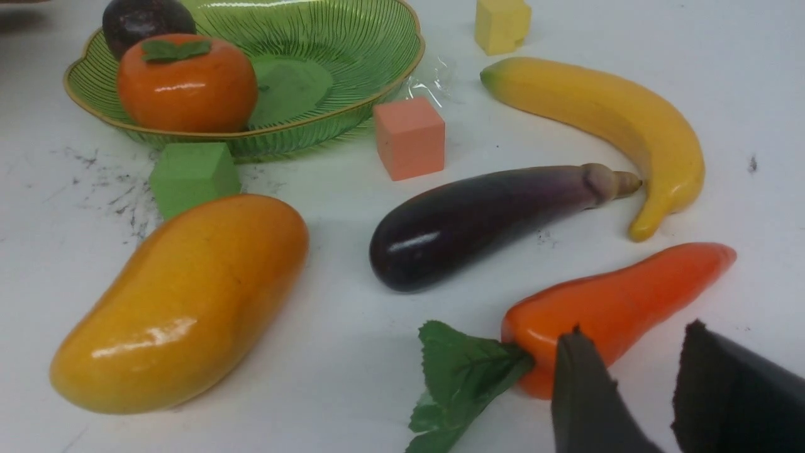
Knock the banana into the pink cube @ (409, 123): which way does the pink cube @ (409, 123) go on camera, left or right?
Left

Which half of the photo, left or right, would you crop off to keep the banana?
Left

